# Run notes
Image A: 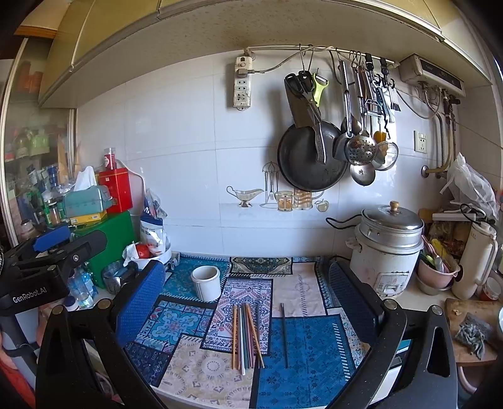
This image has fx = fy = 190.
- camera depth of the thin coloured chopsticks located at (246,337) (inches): 17.2
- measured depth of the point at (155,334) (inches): 16.9
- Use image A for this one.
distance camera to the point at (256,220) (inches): 28.9
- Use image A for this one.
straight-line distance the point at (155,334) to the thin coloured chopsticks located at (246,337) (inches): 10.3
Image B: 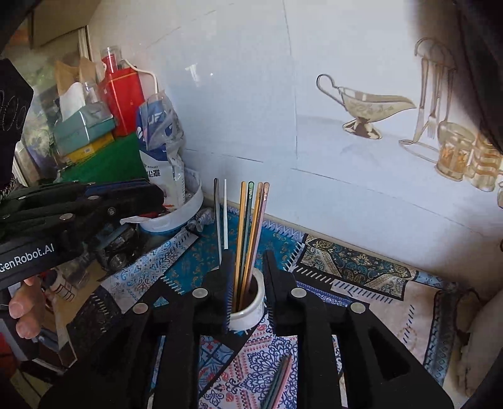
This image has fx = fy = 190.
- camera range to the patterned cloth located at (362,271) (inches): 13.0
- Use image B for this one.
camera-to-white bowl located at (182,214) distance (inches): 16.2
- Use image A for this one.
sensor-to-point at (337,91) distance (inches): 21.4
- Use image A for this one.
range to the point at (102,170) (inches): 29.9
